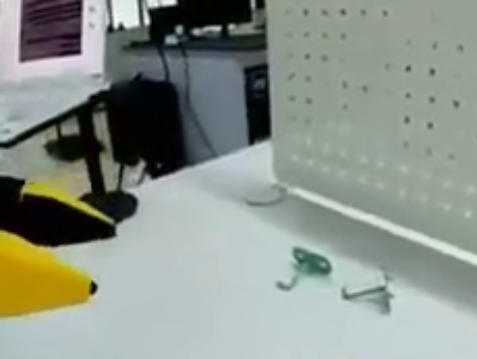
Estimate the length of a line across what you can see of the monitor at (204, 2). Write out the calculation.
True size ≈ 48.9 cm
Edges: (179, 4), (250, 0)
Size in pixels = √((250 − 179)² + (4 − 0)²) = 71 px
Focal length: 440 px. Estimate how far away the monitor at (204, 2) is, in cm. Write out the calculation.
Depth = focal length × true size / size in pixels = 440 × 48.9 / 71 = 303.0 cm
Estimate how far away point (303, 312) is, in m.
0.350
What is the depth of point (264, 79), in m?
2.376
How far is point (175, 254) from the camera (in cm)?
44.9
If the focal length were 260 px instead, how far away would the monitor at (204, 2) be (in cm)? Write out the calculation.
Depth = focal length × true size / size in pixels = 260 × 48.9 / 71 = 179.1 cm
